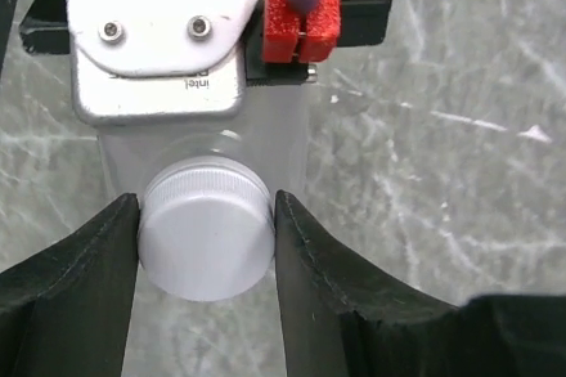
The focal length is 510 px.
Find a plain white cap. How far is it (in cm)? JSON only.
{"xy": [203, 246], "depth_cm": 13.9}
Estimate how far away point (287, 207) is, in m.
0.128
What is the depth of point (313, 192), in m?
0.396
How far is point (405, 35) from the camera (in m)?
0.389
